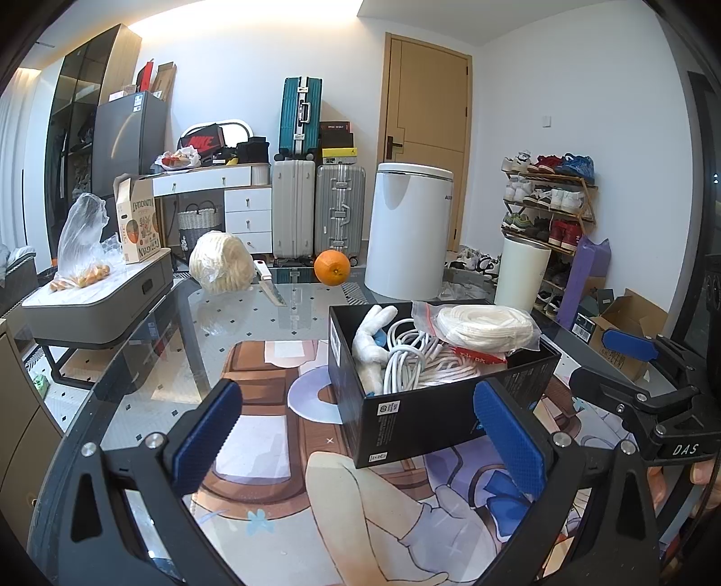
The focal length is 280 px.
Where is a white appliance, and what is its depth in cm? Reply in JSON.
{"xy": [411, 200], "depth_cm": 40.4}
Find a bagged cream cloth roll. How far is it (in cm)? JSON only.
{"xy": [221, 263], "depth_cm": 39.2}
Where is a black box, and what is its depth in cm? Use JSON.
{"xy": [386, 428], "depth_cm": 15.4}
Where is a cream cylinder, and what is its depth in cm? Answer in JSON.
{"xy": [524, 259], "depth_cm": 36.3}
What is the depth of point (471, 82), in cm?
195.2
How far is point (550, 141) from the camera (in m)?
1.361
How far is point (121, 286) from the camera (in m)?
0.636
